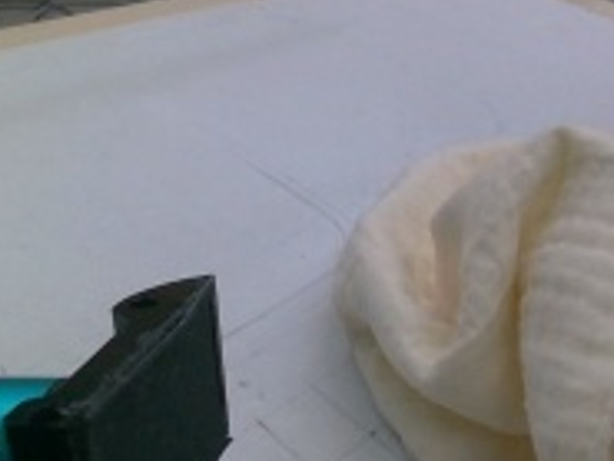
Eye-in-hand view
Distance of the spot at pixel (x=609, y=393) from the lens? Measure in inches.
5.0

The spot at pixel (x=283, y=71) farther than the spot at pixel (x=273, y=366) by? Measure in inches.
6.7

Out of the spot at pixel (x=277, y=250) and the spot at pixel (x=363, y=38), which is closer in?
spot at pixel (x=277, y=250)

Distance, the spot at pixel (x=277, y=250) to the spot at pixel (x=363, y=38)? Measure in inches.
8.4

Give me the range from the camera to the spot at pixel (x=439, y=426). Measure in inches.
7.3

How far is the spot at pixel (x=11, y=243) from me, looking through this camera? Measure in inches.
10.2

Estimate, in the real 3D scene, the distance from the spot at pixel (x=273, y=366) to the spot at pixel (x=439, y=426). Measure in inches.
2.2

